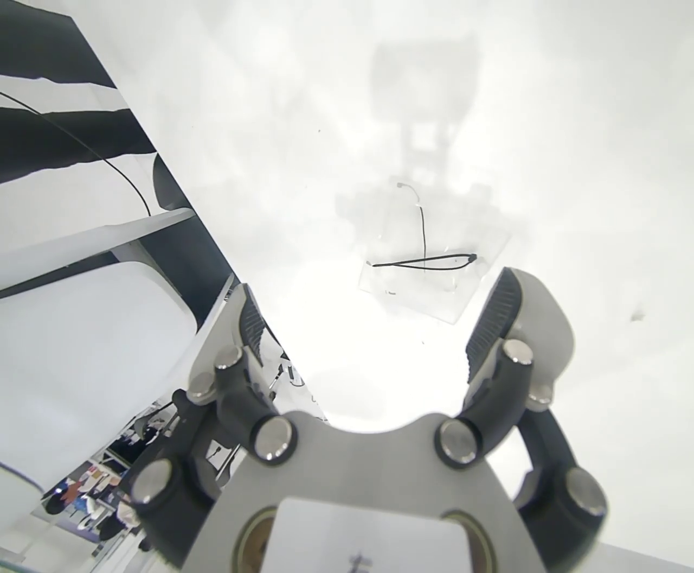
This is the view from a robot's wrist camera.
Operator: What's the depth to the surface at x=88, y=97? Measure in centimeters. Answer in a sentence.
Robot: The surface at x=88, y=97 has a depth from the camera of 98.0 cm.
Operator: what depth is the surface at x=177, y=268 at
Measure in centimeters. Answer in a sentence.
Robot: The surface at x=177, y=268 is at a depth of 59.7 cm.
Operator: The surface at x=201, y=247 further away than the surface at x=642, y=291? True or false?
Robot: True.
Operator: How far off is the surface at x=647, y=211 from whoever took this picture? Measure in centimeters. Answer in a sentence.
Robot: Measured from the camera, the surface at x=647, y=211 is 16.3 cm away.
